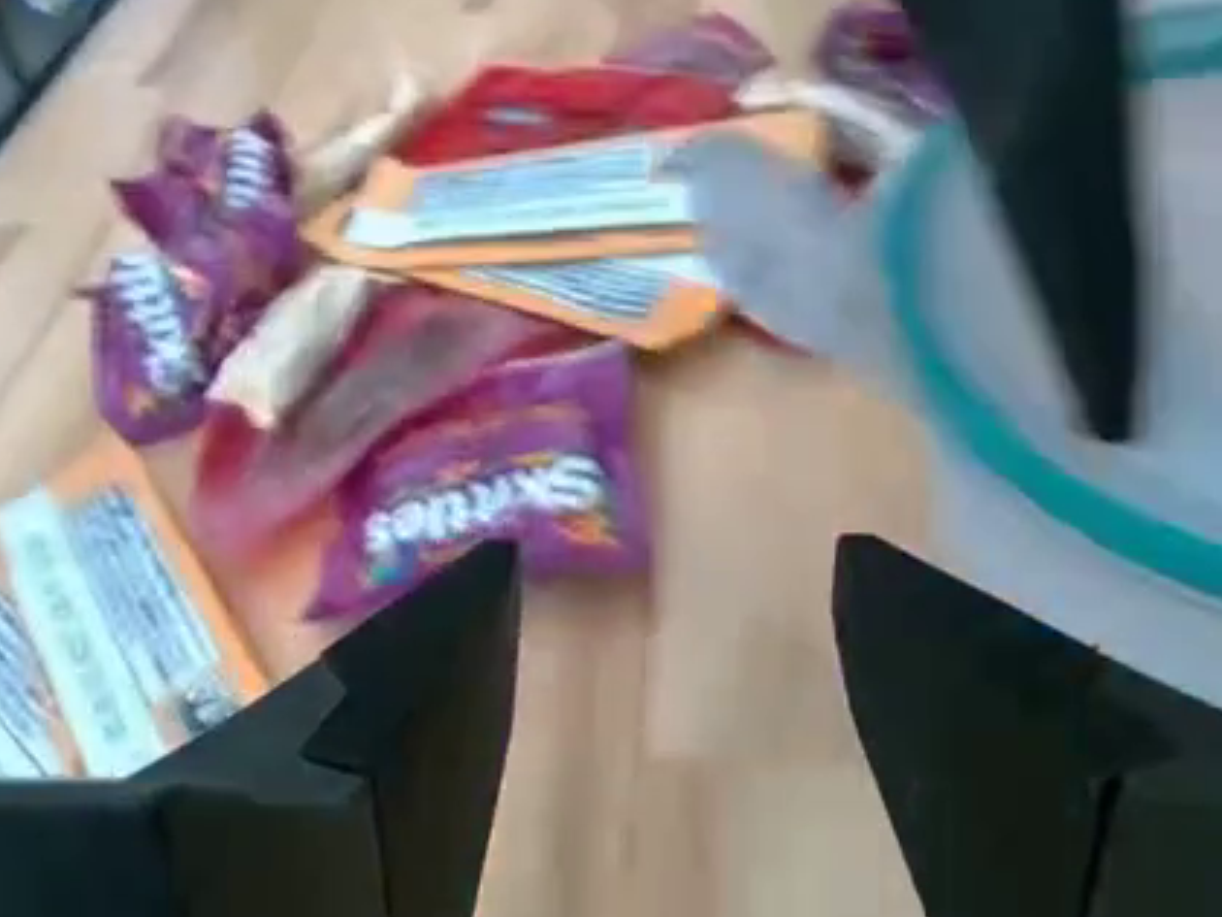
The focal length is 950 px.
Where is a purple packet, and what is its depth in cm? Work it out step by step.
Location: (504, 470)
Edges: (337, 497), (631, 457)
Size in pixels = sqrt((631 - 337)^2 + (497 - 457)^2) = 297 px
Real size: about 7.9 cm
Depth = focal length * real size / size in pixels = 950 * 7.9 / 297 = 25.3 cm
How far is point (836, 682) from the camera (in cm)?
19.3
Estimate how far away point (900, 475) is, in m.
0.22
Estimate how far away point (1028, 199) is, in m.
0.09
